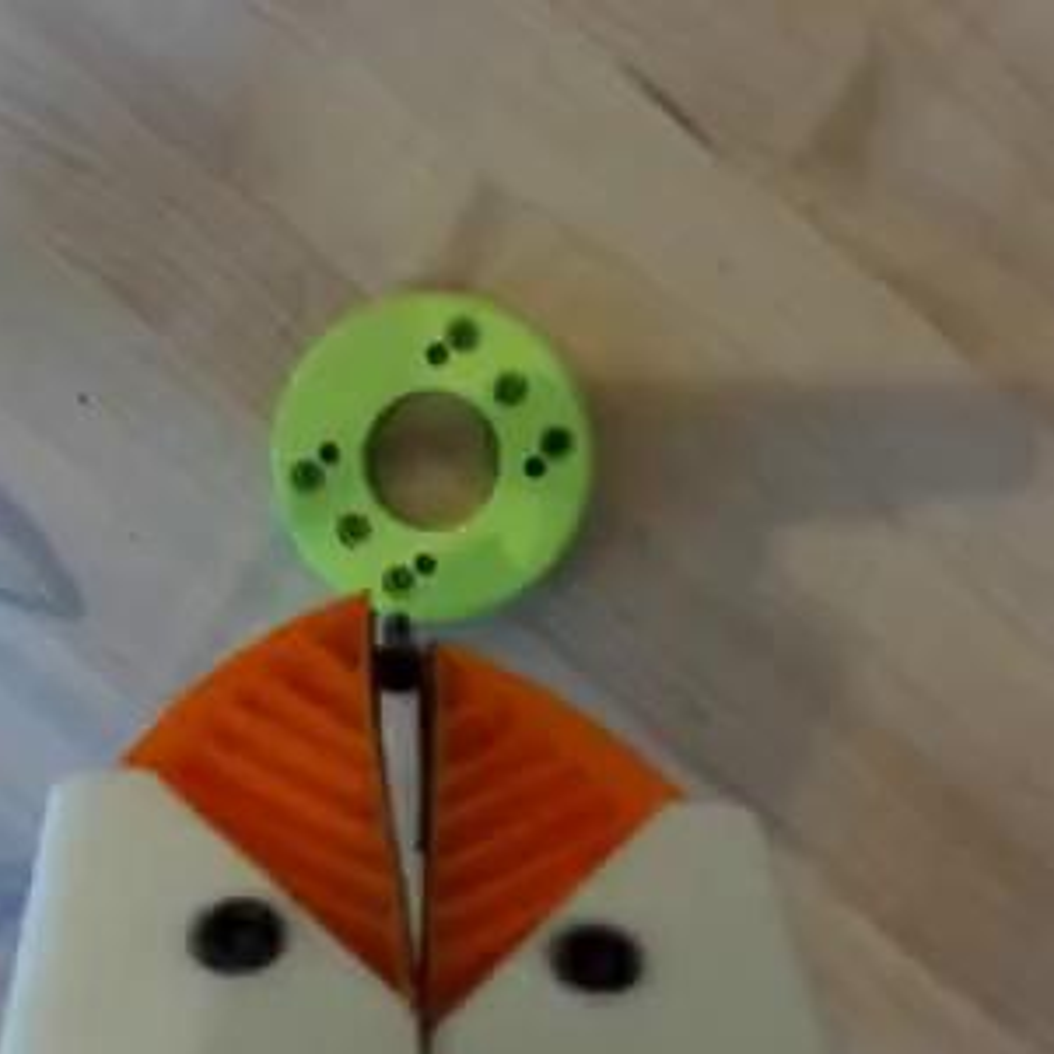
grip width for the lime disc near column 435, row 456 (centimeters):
9
